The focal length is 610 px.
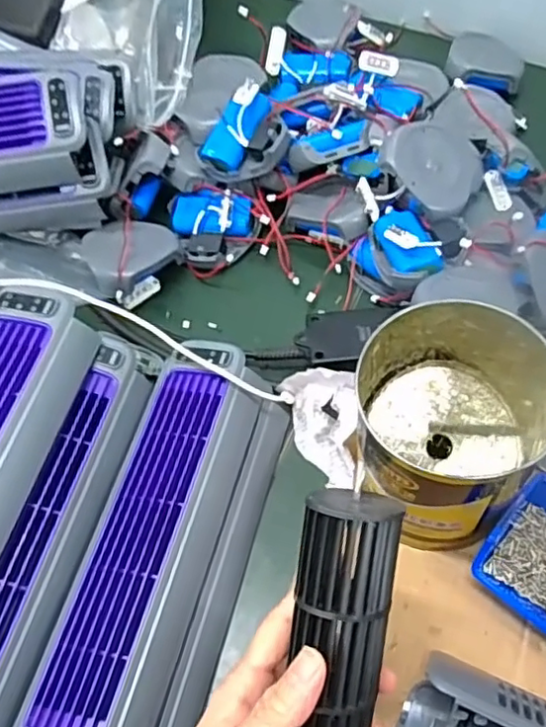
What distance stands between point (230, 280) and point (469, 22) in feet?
1.368

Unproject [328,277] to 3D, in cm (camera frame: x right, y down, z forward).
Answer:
(5.2, -6.5, 53.7)

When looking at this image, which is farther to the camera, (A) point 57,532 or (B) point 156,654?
(A) point 57,532

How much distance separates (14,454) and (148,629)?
0.134 m

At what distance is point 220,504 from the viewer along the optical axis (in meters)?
0.413

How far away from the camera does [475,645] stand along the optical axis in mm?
369

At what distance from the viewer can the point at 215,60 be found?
688 millimetres

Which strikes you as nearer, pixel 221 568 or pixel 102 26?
pixel 221 568

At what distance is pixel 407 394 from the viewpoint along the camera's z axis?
1.362 feet

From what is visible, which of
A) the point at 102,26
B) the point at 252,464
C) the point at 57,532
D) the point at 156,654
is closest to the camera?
the point at 156,654

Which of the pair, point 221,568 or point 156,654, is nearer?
point 156,654

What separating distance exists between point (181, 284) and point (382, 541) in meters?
0.369

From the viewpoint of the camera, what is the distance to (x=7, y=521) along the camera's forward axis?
1.266 ft

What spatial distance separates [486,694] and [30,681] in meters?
0.268

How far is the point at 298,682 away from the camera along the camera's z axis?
0.764ft

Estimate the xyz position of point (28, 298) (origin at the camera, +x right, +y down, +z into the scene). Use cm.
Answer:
(-15.4, -3.4, 44.5)

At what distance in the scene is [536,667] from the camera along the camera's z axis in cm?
35.7

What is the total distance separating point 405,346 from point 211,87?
38.7 centimetres

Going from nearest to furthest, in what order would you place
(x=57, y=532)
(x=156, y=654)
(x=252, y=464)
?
(x=156, y=654), (x=57, y=532), (x=252, y=464)

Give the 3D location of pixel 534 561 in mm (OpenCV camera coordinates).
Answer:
(181, 138, 383)

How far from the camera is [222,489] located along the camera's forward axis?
1.370 ft

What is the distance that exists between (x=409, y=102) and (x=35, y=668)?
0.540 metres

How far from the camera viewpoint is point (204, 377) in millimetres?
453
